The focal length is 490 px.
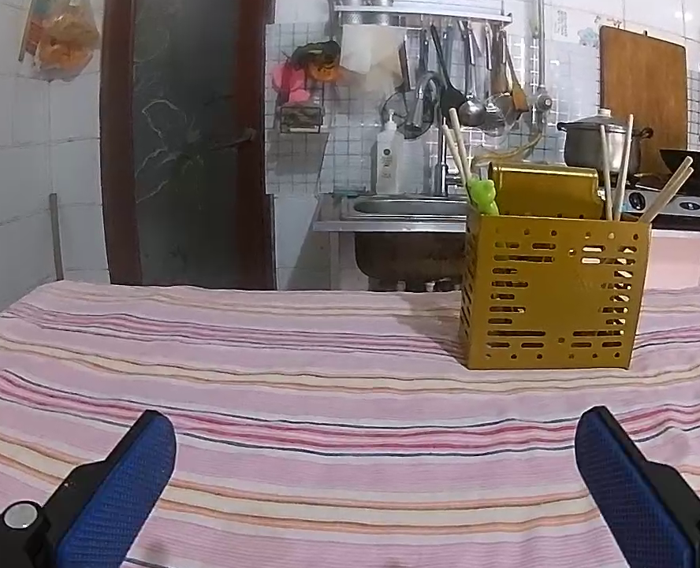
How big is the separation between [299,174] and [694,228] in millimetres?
1281

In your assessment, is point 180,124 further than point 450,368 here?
Yes

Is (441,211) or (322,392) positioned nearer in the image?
(322,392)

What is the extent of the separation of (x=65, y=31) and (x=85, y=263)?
89.2 cm

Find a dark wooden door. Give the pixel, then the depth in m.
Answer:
(187, 90), 1.562 m

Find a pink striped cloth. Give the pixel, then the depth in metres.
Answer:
(340,406), 0.330 metres

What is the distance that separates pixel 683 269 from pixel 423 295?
112.7 cm

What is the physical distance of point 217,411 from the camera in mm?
319

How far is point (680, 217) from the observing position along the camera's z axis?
1.180m

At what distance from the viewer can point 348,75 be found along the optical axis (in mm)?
1419

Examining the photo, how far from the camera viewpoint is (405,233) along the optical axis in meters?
1.180

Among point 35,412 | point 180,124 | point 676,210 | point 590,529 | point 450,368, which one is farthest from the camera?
point 180,124

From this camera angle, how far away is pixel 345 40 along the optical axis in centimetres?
135.2

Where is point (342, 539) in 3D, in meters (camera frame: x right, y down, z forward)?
(-0.005, 0.123, 0.212)

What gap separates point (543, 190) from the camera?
16.44 inches

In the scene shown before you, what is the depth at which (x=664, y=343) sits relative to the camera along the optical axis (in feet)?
1.317

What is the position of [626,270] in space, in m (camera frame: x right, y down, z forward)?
(0.227, -0.011, 0.356)

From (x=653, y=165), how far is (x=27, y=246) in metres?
2.370

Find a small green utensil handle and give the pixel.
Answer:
[482,193]

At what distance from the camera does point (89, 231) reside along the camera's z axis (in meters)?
1.682
